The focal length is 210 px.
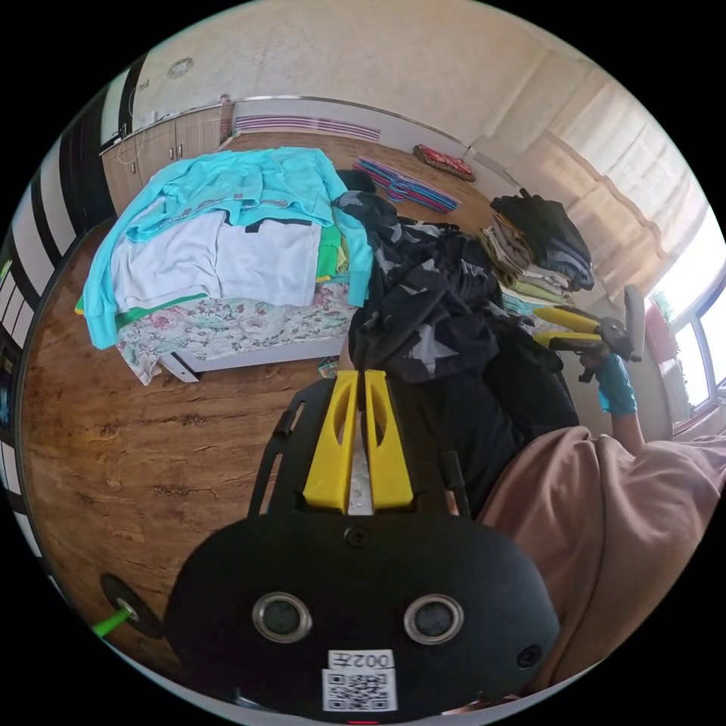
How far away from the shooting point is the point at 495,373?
37.4 centimetres

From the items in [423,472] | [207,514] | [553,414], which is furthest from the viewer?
[207,514]

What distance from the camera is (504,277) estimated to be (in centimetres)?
68.2

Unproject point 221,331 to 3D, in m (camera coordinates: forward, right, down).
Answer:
(0.492, -0.386, -0.101)

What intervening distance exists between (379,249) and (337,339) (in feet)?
1.188

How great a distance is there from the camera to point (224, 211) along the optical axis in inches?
11.59

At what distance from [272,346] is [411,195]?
33.50 inches

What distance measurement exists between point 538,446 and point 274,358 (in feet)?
2.750

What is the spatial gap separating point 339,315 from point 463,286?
0.342 meters

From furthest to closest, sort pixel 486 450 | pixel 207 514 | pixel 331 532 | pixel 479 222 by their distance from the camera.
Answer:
pixel 479 222, pixel 207 514, pixel 486 450, pixel 331 532

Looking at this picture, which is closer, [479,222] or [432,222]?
[432,222]

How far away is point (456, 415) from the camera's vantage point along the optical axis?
25.7 centimetres

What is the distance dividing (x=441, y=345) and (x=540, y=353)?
281 mm

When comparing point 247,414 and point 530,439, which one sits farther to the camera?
point 247,414

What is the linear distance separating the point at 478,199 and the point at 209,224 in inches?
76.07

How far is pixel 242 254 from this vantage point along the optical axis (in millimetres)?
337

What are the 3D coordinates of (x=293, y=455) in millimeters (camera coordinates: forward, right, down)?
(72, -26, 32)

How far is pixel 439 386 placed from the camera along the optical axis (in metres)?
0.283

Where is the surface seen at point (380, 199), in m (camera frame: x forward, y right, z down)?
(0.438, 0.036, -0.428)

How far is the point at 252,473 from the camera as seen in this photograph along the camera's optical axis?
0.720 meters

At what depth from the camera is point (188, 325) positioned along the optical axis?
0.421 meters

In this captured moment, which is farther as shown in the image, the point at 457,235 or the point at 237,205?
the point at 457,235

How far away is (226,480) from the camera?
2.217 feet
